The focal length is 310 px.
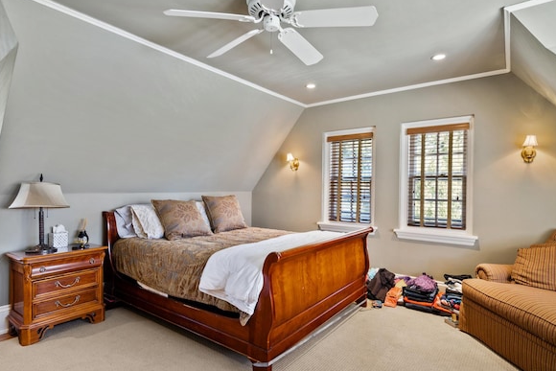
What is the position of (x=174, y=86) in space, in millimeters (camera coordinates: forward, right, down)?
(3317, -1071, -1027)

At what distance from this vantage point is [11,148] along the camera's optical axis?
2778mm

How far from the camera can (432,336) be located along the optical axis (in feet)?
9.15

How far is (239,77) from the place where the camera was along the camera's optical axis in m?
3.74

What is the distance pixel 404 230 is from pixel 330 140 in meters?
1.74

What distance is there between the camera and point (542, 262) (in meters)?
2.71

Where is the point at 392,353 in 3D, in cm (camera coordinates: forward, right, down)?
(252, 94, 137)

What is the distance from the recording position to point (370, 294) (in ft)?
12.3

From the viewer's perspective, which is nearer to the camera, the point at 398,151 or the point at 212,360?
the point at 212,360

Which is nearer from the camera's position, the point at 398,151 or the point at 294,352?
the point at 294,352

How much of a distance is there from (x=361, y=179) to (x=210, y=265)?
2.82 m

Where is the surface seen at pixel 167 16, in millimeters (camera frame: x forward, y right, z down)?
(2424, -837, -1276)

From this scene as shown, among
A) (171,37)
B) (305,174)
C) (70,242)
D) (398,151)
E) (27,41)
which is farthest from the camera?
(305,174)

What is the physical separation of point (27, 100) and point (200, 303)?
215 centimetres

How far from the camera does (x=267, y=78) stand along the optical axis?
376 centimetres

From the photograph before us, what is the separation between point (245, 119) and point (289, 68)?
3.70 ft

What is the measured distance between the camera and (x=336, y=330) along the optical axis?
2926 mm

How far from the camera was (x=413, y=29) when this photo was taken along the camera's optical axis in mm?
2583

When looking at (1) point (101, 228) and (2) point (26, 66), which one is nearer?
(2) point (26, 66)

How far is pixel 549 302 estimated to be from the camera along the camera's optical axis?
2.29 metres

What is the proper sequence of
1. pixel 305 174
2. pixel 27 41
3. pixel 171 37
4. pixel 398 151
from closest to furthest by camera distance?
pixel 27 41 → pixel 171 37 → pixel 398 151 → pixel 305 174

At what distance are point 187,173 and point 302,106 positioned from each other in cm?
206

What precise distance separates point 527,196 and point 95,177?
474 centimetres
